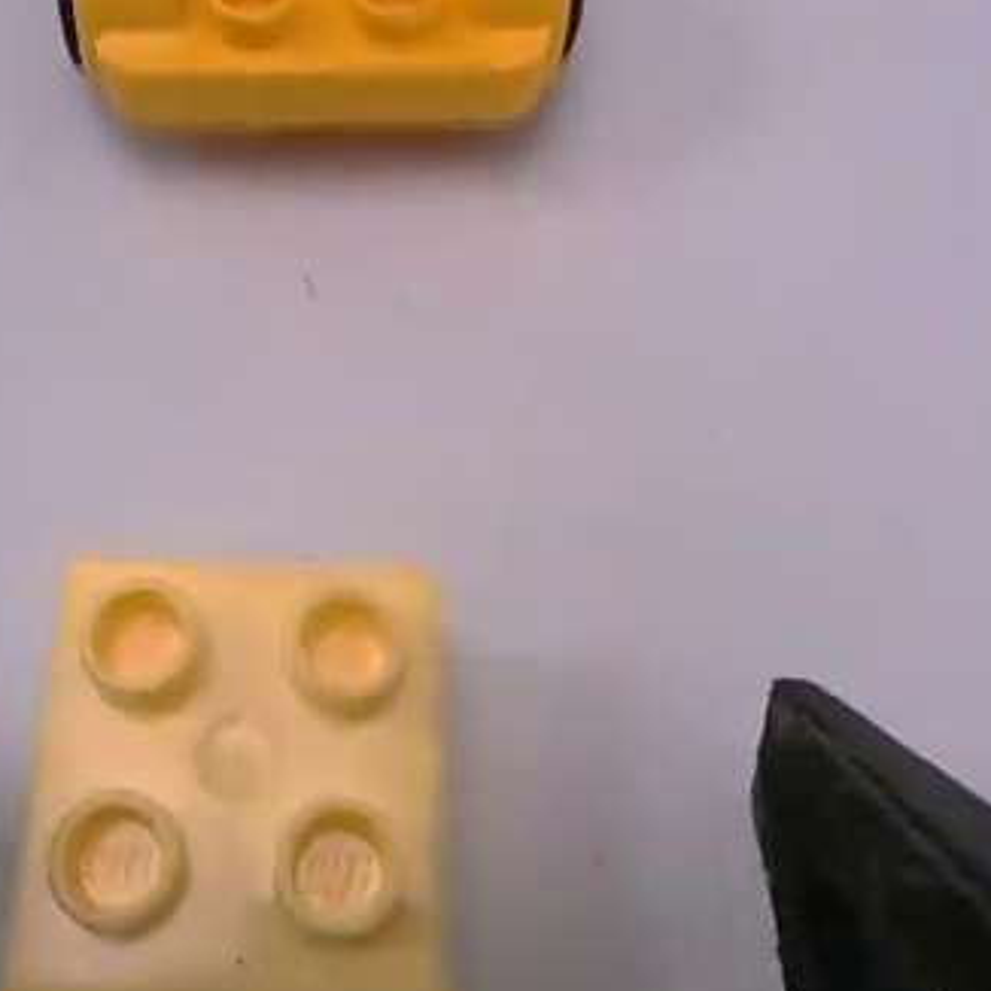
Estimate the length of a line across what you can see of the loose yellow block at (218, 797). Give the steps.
Real size ≈ 3.0 cm
Edge pixels: (31, 797), (445, 797)
Size in the image = 445 − 31 = 414 px
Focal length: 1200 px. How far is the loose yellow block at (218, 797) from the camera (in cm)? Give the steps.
Depth = focal length × real size / size in the image = 1200 × 3.0 / 414 = 8.7 cm
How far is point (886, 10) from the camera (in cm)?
16.3
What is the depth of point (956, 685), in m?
0.12
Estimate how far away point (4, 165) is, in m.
0.15
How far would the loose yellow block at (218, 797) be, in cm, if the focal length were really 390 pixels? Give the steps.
Depth = focal length × real size / size in the image = 390 × 3.0 / 414 = 2.8 cm
